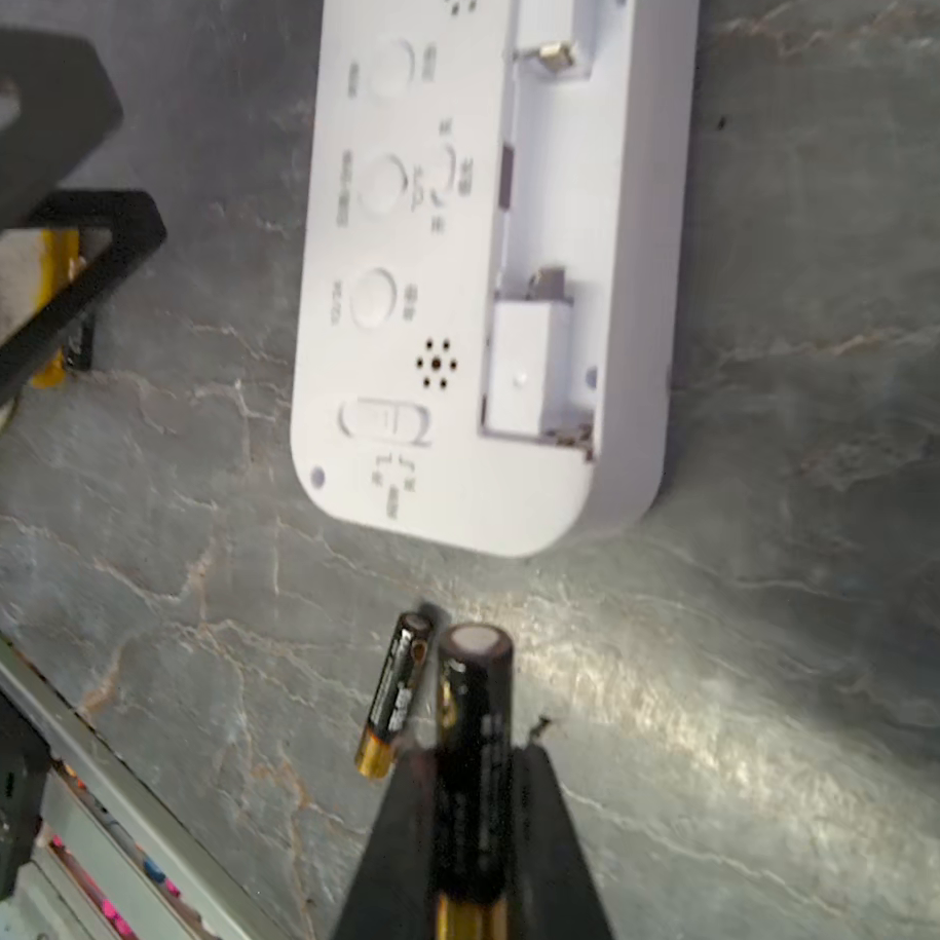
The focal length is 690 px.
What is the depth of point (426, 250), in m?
0.141
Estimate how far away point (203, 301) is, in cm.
25.1
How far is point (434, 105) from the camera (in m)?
0.141
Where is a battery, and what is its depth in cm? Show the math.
Position in the image: (411, 638)
Endpoints: (369, 777), (421, 614)
Apparent size = √((421 − 369)² + (777 − 614)²) = 171 px
Actual size ≈ 4.6 cm
Depth = focal length × actual size ÷ apparent size = 690 × 4.6 ÷ 171 = 18.6 cm
